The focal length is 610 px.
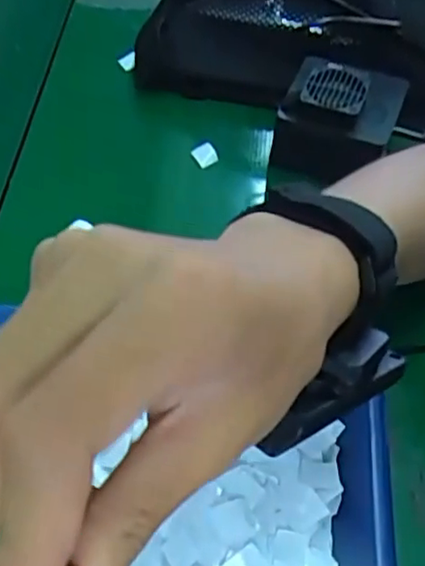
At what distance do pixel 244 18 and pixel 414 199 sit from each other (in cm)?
25.2

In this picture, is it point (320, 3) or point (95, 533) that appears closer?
point (95, 533)

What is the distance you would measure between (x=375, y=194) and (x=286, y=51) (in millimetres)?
224

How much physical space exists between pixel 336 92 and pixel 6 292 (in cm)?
39.9

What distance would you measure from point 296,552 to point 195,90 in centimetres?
37.1

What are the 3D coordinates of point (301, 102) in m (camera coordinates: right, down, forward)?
(0.059, -0.120, 0.430)

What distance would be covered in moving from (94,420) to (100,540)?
39 mm

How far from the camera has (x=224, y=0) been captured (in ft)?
1.60

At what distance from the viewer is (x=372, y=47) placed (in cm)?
49.2

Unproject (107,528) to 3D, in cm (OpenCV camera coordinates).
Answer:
(-2.4, 5.7, 13.6)

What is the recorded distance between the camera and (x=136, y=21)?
1.920 feet

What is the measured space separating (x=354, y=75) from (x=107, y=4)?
0.898ft

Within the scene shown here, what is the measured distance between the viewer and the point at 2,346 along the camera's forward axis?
0.424ft

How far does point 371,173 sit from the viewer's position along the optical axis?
322 millimetres

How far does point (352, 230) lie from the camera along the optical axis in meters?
0.21

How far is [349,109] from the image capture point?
424mm

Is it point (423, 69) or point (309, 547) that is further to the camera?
point (423, 69)

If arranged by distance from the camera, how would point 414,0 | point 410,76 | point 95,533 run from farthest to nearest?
point 414,0 > point 410,76 > point 95,533

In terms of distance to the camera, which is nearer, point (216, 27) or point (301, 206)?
point (301, 206)

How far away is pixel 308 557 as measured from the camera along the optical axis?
288 mm

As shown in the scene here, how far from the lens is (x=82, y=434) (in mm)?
112

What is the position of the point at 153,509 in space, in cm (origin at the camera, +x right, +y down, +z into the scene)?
(-1.4, 5.5, 14.3)

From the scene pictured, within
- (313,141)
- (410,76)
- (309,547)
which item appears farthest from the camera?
(410,76)
